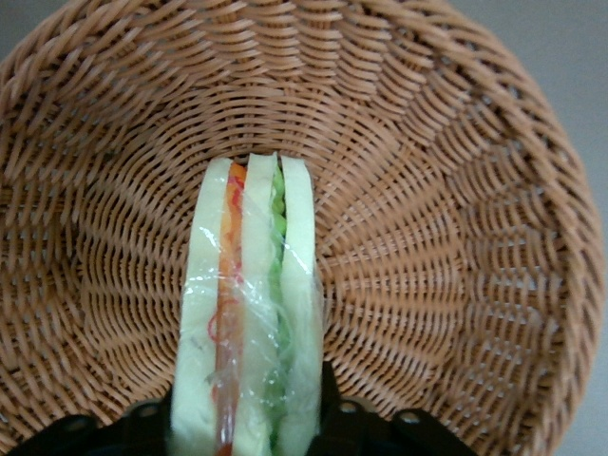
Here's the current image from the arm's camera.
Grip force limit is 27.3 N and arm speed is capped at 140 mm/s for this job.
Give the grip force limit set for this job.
27.3 N

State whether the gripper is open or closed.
Closed around an item

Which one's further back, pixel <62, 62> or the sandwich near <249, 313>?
pixel <62, 62>

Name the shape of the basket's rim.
Round

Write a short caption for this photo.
Gripper holding a wrapped sandwich over a wicker basket

